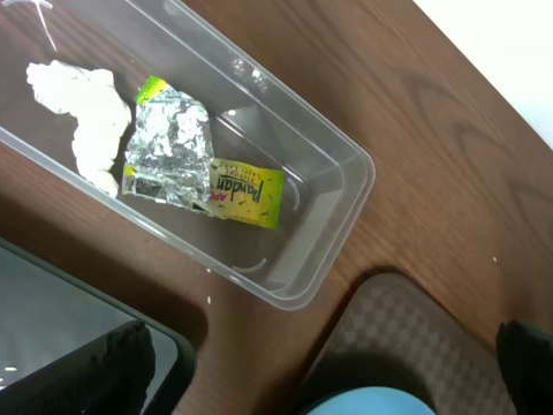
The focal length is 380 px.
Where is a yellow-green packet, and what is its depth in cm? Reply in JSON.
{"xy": [247, 185], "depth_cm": 33.3}
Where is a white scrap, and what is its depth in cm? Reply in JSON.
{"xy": [73, 90], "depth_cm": 27.1}
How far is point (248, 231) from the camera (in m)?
0.337
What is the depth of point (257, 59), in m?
0.370
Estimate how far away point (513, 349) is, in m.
0.089
